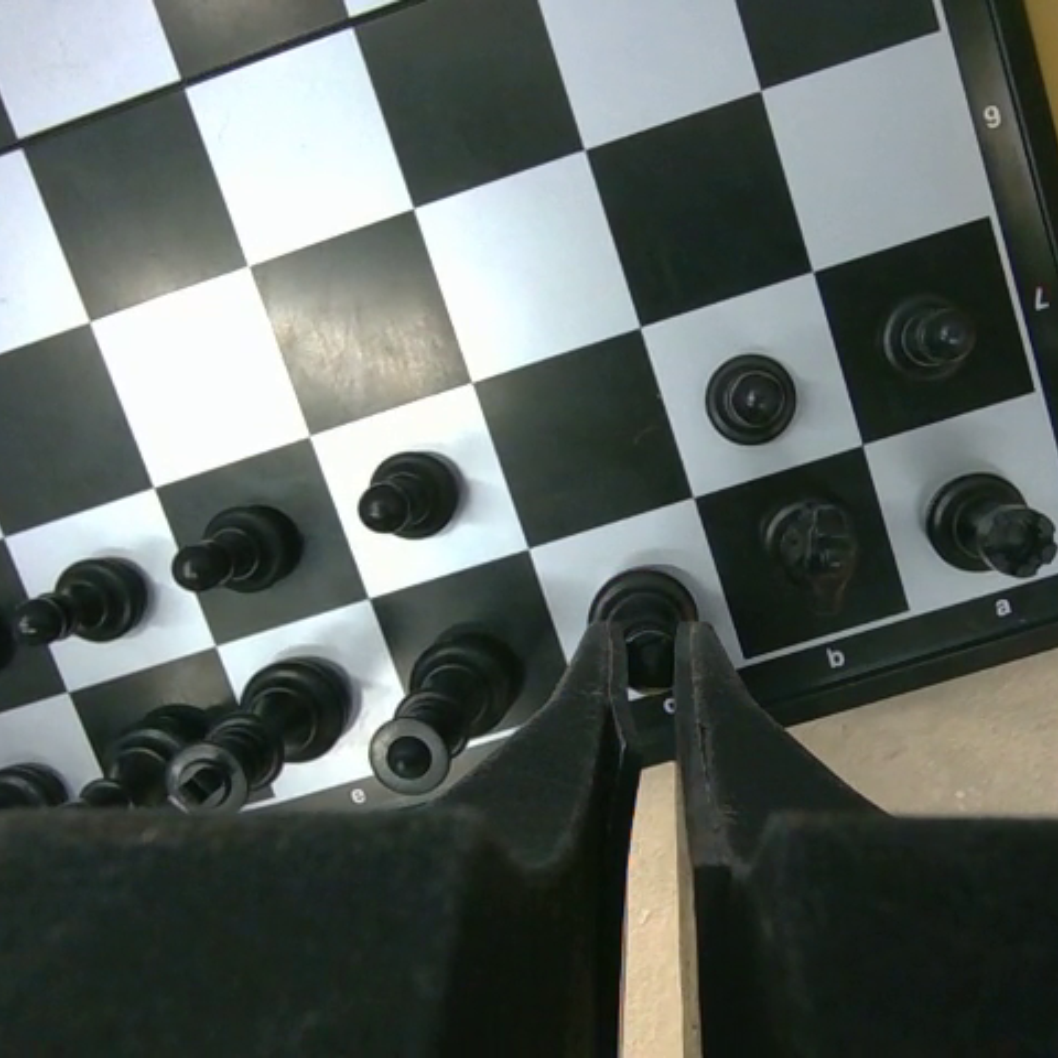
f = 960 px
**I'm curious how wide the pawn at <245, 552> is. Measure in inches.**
0.8

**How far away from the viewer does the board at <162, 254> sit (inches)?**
6.6

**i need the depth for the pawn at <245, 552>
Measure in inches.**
6.7

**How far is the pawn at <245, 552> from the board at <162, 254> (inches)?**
2.2

